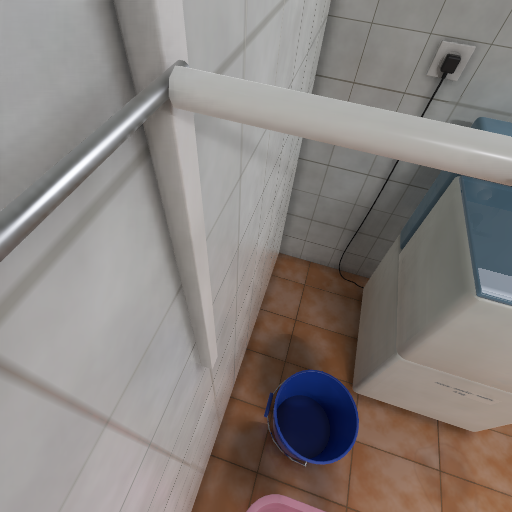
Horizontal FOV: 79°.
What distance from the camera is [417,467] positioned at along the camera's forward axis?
111.5 centimetres

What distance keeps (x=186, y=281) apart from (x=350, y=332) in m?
1.273

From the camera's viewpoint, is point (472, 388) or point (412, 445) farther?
point (412, 445)

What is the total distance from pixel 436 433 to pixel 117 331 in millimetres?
1409

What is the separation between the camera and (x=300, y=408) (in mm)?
1205

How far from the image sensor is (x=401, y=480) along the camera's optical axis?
108.9 cm

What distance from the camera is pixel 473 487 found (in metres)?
1.091

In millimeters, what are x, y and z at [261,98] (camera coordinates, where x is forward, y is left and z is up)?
(112, -2, 57)

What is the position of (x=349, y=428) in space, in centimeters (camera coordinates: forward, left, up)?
(100.3, -30.5, -56.2)

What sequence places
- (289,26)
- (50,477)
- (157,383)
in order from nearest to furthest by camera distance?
(50,477)
(157,383)
(289,26)

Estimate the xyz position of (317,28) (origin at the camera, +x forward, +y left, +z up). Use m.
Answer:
(0.708, -0.141, 0.523)

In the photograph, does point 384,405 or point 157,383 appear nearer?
point 157,383

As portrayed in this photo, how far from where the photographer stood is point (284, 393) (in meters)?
1.124

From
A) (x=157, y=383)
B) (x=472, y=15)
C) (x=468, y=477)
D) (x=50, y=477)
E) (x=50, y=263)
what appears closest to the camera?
(x=50, y=263)

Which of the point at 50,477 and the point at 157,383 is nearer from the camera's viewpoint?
the point at 50,477

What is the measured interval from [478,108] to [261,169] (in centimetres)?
77.4

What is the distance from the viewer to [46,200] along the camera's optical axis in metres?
0.080

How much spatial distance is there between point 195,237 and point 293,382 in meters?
0.981

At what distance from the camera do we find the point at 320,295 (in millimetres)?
1521

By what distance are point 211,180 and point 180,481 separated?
2.069 feet

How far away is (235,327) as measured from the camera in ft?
2.569

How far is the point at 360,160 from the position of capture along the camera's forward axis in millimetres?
1116

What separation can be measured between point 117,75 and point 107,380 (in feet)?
0.605
